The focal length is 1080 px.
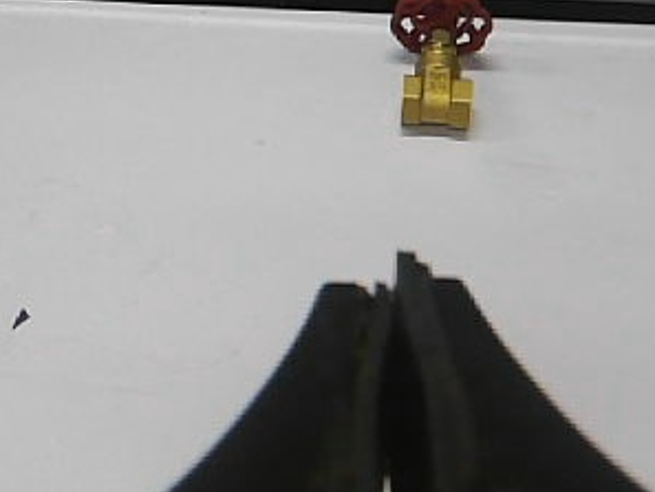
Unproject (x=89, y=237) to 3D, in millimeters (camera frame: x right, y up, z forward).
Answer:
(-102, 4, 474)

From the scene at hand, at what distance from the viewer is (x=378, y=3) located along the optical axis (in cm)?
60.4

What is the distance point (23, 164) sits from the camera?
507 mm

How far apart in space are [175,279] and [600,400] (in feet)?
0.579

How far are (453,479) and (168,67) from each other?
49.9cm

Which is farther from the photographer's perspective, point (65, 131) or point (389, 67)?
point (389, 67)

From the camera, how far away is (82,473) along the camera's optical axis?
0.393 metres

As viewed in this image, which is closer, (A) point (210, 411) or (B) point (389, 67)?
(A) point (210, 411)

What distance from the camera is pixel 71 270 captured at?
460 millimetres

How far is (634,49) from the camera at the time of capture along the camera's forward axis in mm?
572

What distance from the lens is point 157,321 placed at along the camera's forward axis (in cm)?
44.1

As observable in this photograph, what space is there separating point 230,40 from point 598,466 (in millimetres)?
515

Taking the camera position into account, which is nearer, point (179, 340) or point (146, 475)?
point (146, 475)

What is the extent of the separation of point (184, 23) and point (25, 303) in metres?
0.205

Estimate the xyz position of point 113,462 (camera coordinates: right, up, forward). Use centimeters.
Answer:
(-7.4, -7.4, 39.6)

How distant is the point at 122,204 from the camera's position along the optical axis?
0.488 meters

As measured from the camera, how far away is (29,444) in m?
0.401

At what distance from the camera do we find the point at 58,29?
58.4cm

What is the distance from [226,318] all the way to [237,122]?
0.125m

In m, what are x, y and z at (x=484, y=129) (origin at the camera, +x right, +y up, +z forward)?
(0.077, 0.057, 0.525)

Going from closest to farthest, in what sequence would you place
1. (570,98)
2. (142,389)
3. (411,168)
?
(142,389) → (411,168) → (570,98)

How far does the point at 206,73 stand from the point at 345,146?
9.2 cm

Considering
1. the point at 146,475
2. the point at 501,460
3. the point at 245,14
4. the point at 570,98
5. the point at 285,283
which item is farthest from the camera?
the point at 245,14
